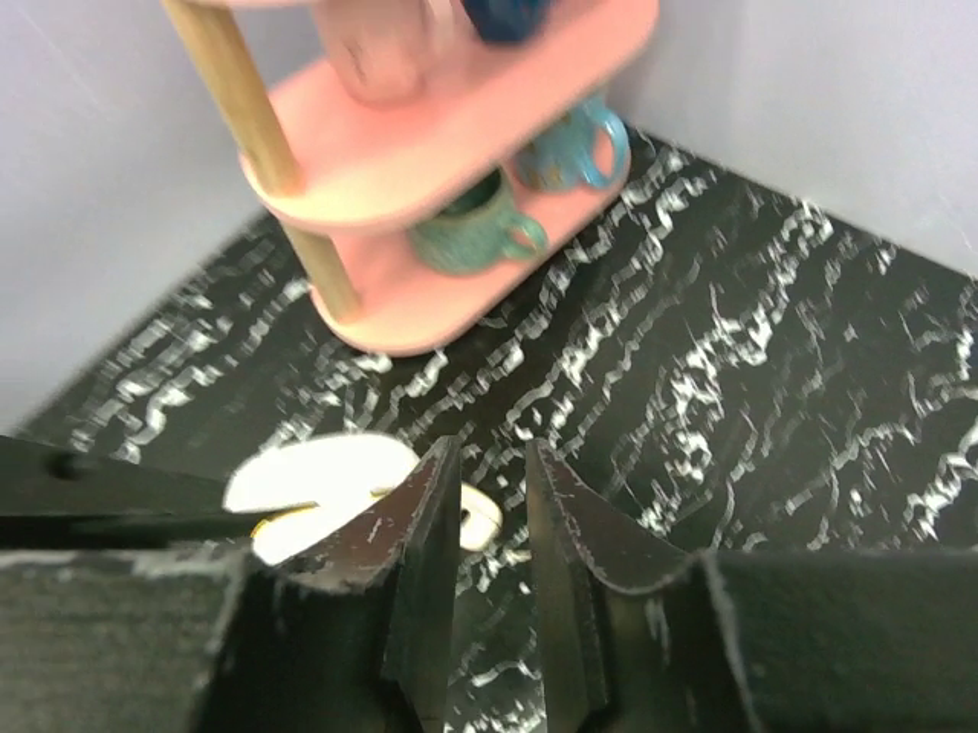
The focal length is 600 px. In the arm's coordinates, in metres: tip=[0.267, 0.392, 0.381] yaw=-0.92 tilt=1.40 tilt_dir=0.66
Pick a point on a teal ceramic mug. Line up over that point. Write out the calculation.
Teal ceramic mug: at (480, 229)
Spot straight below the gripper: (530, 632)
Error right in the image ≈ -0.028 m
Error up in the image ≈ 0.310 m
Image right, in the arm's axes = (cos(yaw), sin(yaw)) = (cos(-0.92), sin(-0.92)) = (0.606, -0.796)
Image up, in the arm's axes = (-sin(yaw), cos(yaw)) = (0.796, 0.606)
Move = error right × image right + error up × image up = -0.028 × (0.606, -0.796) + 0.310 × (0.796, 0.606) = (0.230, 0.210) m
Target = tip + move = (0.267, 0.392) + (0.230, 0.210) = (0.497, 0.602) m
Length of the move = √(0.230² + 0.210²) = 0.311 m
Lined up already (within 0.02 m)? 0.311 ≥ 0.02, so no
